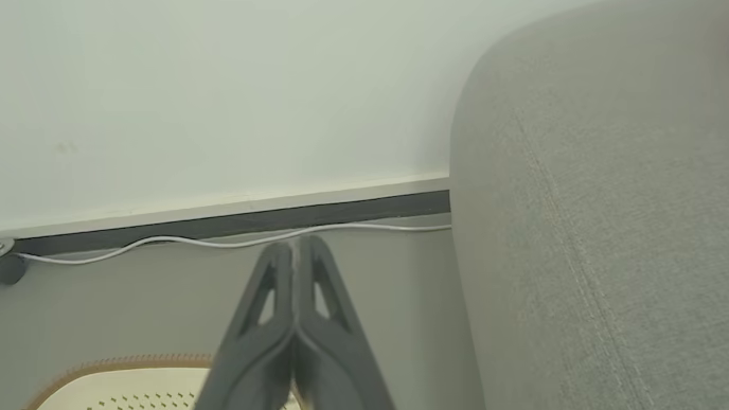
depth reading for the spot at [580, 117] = 35.0 cm
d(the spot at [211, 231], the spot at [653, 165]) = 69.4 cm
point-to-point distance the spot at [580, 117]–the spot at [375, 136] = 42.1 cm
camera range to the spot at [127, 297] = 78.1 cm
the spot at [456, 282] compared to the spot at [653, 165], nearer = the spot at [653, 165]
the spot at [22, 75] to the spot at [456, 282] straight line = 66.8 cm
